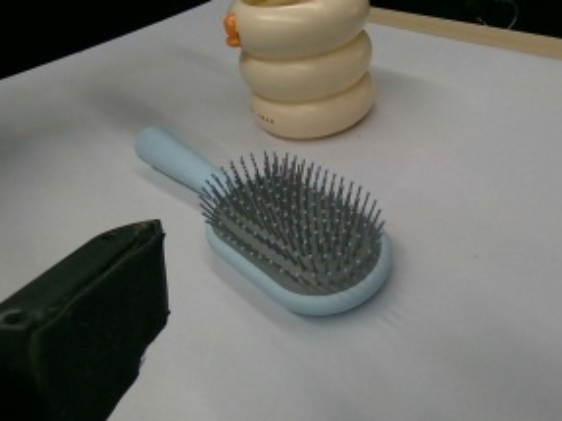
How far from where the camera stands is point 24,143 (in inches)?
16.66

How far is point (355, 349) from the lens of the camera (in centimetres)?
19.2

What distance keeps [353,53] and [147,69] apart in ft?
0.999

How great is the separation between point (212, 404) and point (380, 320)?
3.29 inches

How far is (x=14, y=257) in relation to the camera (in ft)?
0.975

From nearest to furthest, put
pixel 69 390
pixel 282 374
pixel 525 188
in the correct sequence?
pixel 69 390 → pixel 282 374 → pixel 525 188

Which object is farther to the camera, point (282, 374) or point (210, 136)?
point (210, 136)

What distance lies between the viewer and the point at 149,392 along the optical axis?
0.200m

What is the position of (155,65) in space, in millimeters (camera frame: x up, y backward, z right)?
(170, -514, -145)

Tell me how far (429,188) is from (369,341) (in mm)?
113

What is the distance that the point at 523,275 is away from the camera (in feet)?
0.654

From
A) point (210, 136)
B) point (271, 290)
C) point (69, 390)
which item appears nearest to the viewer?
point (69, 390)

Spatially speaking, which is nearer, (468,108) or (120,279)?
(120,279)

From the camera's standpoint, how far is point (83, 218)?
31.3 cm

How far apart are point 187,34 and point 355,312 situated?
497 mm

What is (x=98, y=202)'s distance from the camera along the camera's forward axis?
12.77 inches

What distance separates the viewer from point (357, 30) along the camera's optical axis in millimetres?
285

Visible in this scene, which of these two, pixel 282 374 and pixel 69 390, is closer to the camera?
pixel 69 390

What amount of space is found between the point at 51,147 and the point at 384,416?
369mm

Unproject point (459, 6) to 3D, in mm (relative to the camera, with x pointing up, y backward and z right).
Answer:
(676, -1334, 591)

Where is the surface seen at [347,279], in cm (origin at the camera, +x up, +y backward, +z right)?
(-3.2, -19.8, 3.2)

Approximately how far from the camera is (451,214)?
0.240 m

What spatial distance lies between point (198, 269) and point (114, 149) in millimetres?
180
